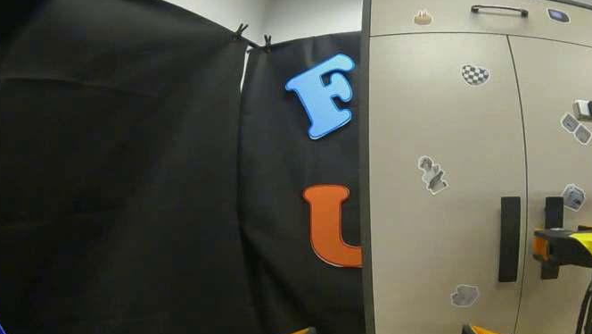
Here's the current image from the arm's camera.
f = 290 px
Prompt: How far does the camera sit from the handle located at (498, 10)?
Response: about 34.1 cm

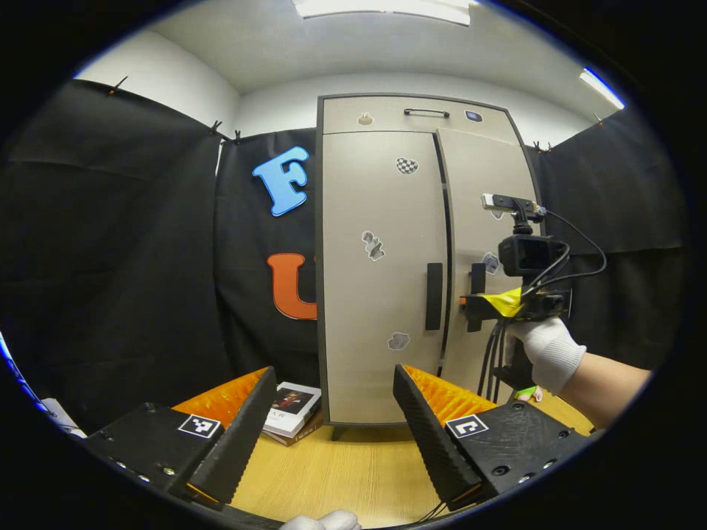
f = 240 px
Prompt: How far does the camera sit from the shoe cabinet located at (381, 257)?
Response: about 41.3 cm

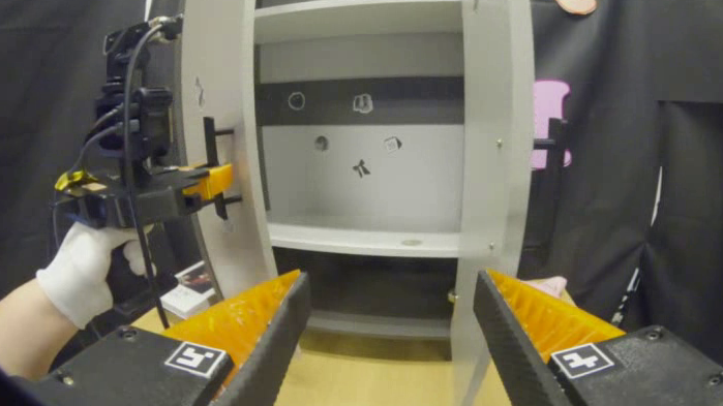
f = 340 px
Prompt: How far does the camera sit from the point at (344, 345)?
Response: about 71.1 cm

